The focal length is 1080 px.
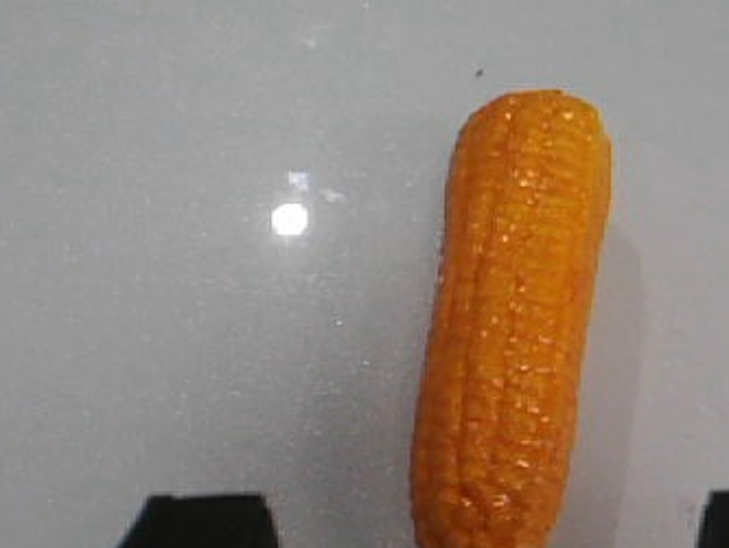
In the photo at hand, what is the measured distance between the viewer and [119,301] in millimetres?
319

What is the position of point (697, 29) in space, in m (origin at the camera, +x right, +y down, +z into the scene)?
(0.107, -0.079, 0.341)

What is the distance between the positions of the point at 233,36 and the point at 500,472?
0.623 ft

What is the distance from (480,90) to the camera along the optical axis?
340 mm

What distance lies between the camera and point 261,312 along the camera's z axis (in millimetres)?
311

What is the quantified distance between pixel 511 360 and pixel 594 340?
5.6 cm

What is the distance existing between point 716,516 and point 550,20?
0.267 metres

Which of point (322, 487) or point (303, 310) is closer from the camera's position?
point (322, 487)

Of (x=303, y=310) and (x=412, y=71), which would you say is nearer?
(x=303, y=310)

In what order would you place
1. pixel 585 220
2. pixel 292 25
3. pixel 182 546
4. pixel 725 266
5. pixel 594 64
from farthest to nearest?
pixel 292 25 → pixel 594 64 → pixel 725 266 → pixel 585 220 → pixel 182 546

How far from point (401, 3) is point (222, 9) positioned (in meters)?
0.060

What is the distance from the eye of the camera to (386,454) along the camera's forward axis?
28.7 centimetres

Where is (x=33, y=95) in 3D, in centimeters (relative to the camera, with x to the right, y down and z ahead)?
(-10.5, -5.7, 35.8)

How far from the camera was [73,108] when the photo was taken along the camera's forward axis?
1.160ft

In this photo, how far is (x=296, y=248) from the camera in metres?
0.320

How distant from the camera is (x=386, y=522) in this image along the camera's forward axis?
10.96 inches

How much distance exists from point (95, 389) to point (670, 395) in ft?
0.518

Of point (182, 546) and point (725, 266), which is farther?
point (725, 266)

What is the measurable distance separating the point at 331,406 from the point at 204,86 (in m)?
0.119

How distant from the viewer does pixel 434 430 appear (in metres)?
0.244

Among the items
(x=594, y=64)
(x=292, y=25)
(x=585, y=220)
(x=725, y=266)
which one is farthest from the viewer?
(x=292, y=25)

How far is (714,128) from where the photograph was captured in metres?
0.323

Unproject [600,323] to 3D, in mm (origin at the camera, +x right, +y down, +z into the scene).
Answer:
(66, 14, 297)
